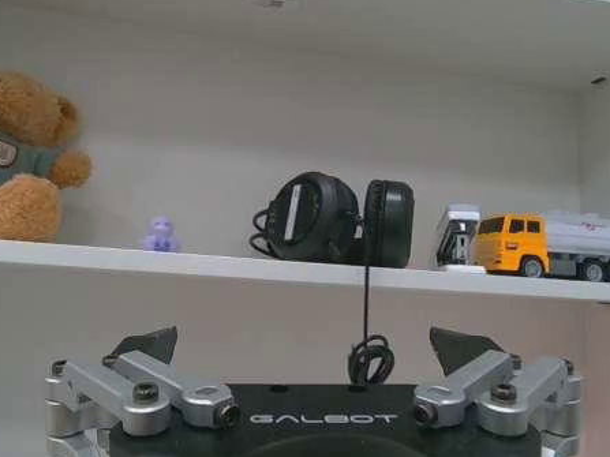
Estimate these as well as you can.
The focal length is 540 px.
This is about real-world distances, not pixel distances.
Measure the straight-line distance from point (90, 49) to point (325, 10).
About 31.5 cm
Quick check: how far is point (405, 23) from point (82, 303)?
About 54.5 cm
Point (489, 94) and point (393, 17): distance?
About 25.2 cm
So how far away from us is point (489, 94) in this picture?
About 84.6 cm
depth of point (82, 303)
About 65.9 cm
